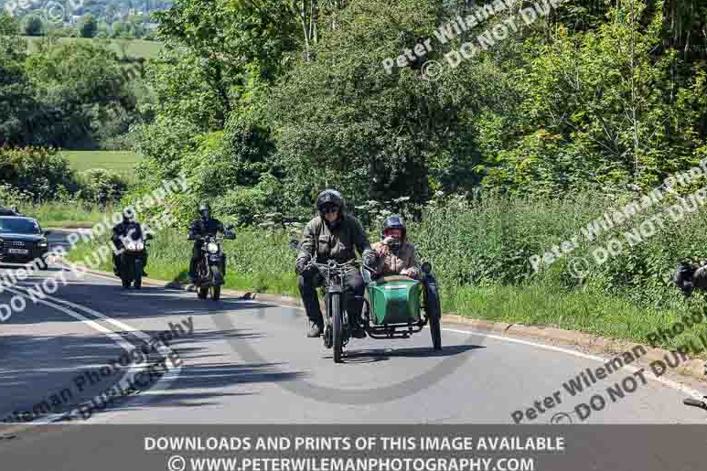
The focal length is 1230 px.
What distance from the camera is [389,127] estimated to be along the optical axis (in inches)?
1395

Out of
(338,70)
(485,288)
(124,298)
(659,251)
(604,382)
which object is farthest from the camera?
(338,70)

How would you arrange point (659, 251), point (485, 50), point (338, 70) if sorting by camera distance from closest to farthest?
point (659, 251), point (338, 70), point (485, 50)

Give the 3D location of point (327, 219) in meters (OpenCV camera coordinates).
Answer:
(-0.31, -0.20, 14.72)

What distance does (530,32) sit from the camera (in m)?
47.0

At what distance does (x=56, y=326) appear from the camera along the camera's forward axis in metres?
21.0

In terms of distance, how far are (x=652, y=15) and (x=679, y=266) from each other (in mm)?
36312

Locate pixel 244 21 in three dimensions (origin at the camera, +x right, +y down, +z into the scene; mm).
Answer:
(-4720, -9281, 53238)

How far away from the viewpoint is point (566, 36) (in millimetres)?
41315

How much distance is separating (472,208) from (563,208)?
111 inches

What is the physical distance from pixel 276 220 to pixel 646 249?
83.7 feet

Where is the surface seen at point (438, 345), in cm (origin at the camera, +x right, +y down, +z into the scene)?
(106, 136, 1522)

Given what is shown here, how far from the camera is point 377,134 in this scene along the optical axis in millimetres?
35347

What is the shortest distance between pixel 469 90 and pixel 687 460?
2735 cm

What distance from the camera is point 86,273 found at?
41.9m

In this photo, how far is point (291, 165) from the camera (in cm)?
4041

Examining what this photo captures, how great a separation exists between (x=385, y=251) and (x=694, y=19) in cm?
3064

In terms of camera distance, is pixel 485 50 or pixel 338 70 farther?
pixel 485 50

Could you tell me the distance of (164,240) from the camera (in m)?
44.4

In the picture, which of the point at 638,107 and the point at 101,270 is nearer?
the point at 638,107

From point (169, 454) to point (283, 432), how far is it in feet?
3.66

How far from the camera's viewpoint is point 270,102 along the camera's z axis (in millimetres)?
37540

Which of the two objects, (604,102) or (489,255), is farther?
(604,102)
